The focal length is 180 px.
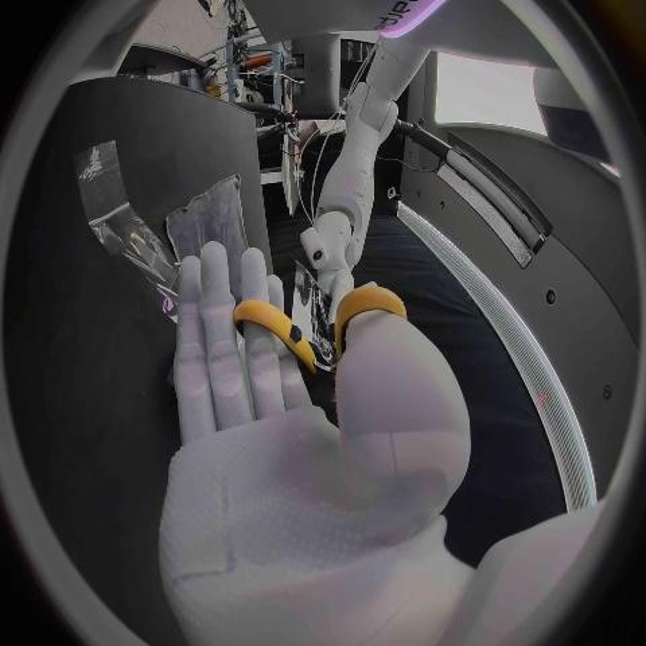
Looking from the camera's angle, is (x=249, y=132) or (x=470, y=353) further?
(x=470, y=353)

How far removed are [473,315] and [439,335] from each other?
48.4 cm

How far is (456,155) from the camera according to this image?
374mm

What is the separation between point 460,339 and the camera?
3.535 feet

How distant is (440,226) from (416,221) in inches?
19.15

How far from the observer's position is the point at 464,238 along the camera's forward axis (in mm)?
1318

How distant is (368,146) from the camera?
0.32m

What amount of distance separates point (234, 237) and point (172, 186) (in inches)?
8.87

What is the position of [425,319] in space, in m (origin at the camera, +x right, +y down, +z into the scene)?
(0.802, -0.013, 1.211)

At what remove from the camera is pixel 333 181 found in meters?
0.33

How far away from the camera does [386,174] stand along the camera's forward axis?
2.23 metres

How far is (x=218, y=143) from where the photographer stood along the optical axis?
0.30 m

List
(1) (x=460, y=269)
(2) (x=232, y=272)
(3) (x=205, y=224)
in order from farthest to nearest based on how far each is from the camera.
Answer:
(1) (x=460, y=269)
(2) (x=232, y=272)
(3) (x=205, y=224)

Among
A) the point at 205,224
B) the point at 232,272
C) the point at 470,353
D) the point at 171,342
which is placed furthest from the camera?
the point at 470,353

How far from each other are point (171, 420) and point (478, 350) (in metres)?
1.60

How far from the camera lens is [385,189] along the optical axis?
7.691 ft

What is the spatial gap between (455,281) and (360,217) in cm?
174.9

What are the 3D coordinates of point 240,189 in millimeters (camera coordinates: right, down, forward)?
(-224, -305, 438)

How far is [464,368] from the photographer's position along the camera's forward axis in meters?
0.94

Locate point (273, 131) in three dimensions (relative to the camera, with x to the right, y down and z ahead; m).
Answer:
(-0.197, -0.676, 0.618)

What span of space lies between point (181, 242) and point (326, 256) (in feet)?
0.80

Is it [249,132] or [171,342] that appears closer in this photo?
[171,342]

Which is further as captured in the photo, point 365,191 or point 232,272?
point 232,272
